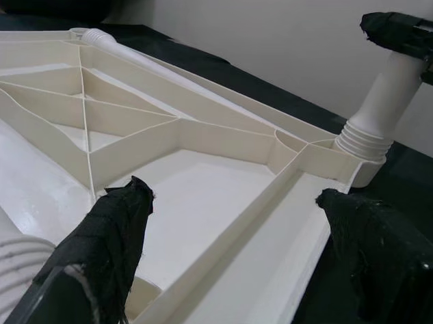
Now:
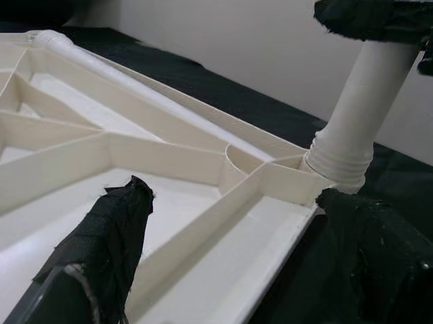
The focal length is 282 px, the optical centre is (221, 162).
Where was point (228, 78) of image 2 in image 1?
[255, 75]
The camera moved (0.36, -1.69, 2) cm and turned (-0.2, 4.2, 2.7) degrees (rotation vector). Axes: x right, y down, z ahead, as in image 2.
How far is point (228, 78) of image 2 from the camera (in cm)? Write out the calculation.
Match in image 1: (255, 75)
Lens distortion: small
Without the rotation = (255, 75) rotated by (0.2, -4.2, -2.7) degrees = (230, 73)
Disparity in y = 73 - 78 = -5 px, too small to triangulate
Estimated depth ≈ 63.5 cm
